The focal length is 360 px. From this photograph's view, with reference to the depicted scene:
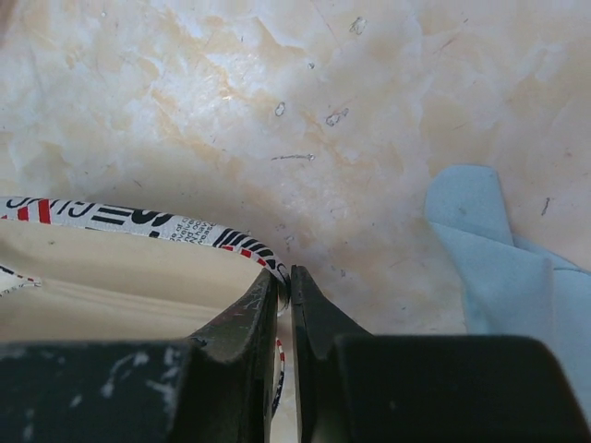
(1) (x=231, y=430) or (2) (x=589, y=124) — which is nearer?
(1) (x=231, y=430)

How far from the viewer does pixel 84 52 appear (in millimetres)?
179

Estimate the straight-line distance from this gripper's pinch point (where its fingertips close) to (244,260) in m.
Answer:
0.025

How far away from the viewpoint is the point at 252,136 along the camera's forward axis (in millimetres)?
164

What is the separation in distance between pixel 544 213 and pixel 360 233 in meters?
0.072

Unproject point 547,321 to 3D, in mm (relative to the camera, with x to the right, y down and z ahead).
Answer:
(89, 34, 127)

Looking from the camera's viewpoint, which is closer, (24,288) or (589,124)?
(589,124)

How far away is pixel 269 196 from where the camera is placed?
16.5 centimetres

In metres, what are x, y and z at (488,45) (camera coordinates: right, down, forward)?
(0.076, -0.070, 0.140)

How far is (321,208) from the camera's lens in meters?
0.161

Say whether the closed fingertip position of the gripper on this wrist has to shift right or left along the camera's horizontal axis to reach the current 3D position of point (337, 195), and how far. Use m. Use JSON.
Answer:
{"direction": "right", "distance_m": 0.022}

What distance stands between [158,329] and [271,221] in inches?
3.17

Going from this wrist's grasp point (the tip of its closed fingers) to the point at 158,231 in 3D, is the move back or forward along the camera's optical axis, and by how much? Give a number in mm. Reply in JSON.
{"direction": "back", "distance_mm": 25}

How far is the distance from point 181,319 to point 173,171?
73 mm

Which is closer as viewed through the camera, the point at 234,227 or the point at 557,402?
the point at 557,402

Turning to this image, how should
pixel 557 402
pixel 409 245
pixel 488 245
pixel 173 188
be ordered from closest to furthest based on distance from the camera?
1. pixel 557 402
2. pixel 488 245
3. pixel 409 245
4. pixel 173 188

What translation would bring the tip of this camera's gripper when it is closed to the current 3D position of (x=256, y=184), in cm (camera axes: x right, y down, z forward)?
(-1.4, -3.9, 1.7)

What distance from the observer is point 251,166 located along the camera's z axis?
0.166 metres

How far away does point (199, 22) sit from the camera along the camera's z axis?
165 mm

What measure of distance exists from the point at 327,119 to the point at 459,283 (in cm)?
8.9

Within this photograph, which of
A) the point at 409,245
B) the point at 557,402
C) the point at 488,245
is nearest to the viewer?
the point at 557,402

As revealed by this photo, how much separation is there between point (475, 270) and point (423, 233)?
0.087ft

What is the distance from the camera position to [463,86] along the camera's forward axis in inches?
5.65

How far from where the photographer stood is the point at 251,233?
0.554 feet

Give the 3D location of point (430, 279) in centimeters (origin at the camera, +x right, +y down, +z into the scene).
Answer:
(5.7, 2.3, 15.3)

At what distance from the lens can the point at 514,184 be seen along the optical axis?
0.143 m

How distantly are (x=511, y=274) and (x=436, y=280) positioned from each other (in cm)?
3.2
